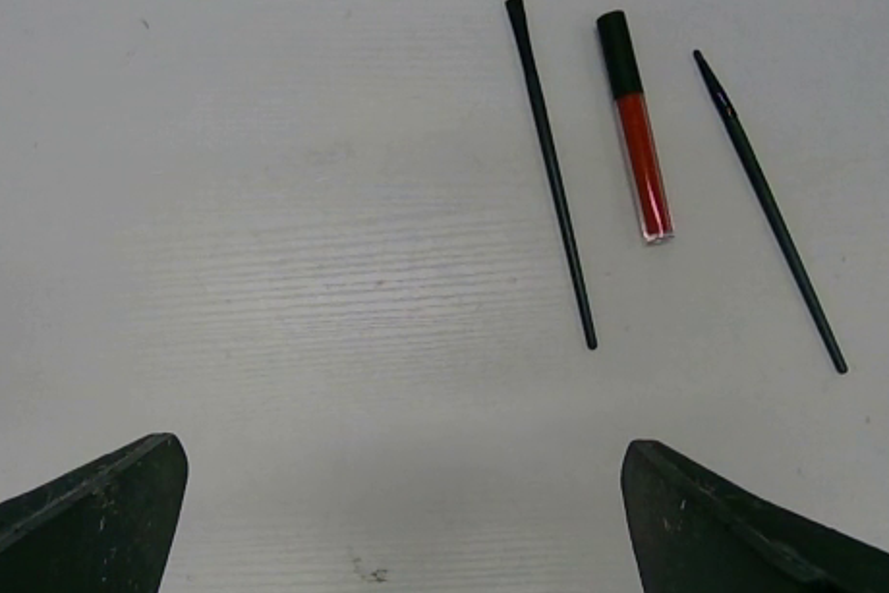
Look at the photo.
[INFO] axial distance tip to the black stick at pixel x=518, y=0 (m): 0.26
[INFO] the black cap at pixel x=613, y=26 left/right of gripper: right
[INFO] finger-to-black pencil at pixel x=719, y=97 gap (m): 0.27
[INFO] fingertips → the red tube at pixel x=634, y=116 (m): 0.24
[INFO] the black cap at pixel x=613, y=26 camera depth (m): 0.33
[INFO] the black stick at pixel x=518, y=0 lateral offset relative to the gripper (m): right 0.04
